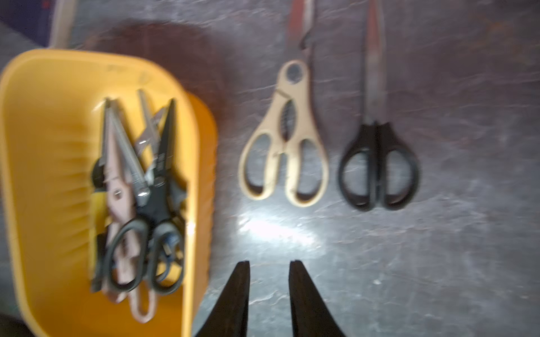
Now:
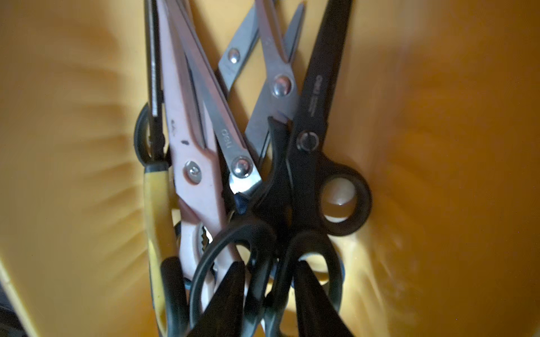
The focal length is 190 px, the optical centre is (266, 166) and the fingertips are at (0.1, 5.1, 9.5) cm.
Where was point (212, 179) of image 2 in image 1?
[126, 197]
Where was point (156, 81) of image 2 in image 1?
[102, 150]
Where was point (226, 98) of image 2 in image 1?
[138, 157]
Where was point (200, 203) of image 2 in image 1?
[119, 210]
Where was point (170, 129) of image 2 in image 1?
[108, 172]
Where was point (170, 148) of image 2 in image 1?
[107, 181]
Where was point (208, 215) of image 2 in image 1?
[122, 216]
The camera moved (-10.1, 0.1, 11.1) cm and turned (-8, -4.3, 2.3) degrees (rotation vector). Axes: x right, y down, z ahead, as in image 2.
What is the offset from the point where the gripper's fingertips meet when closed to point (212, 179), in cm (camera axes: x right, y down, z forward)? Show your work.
In image 1: (126, 197)
Lens distortion: small
Without the rotation = (126, 197) rotated by (8, 4.3, -2.3) degrees = (149, 174)
Disparity in x = 149 - 212 = -63 px
Pixels from centre = 149 - 266 = -117 px
Depth = (focal length * move right - pixels from centre * move ahead) / disparity = (190 * (-10.1) - (-117) * 11.1) / (-63) = (-1919 - (-1298.7)) / (-63) = -620.3 / (-63) = 9.8 cm
Right of the camera = (x - centre x) * depth / focal length = (212 - 266) * 9.8 / 190 = -2.8 cm
Down from the camera = (y - centre y) * depth / focal length = (179 - 166) * 9.8 / 190 = 0.7 cm
Offset = (right, down, depth) - fingertips = (-2.8, 0.7, 9.8) - (0.1, 5.1, 9.5) = (-2.9, -4.4, 0.3) cm
If I closed now, would that point be between the fingertips? no
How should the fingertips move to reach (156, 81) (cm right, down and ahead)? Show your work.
In image 1: (102, 150)
Lens distortion: small, but non-square pixels can throw off triangulation
Estimated depth ≈ 8.9 cm
Right of the camera ≈ -5.2 cm
Down from the camera ≈ -3.7 cm
Offset = (right, down, depth) - fingertips = (-5.2, -3.7, 8.9) - (0.1, 5.1, 9.5) = (-5.3, -8.8, -0.6) cm
If I closed now, would that point be between the fingertips? no
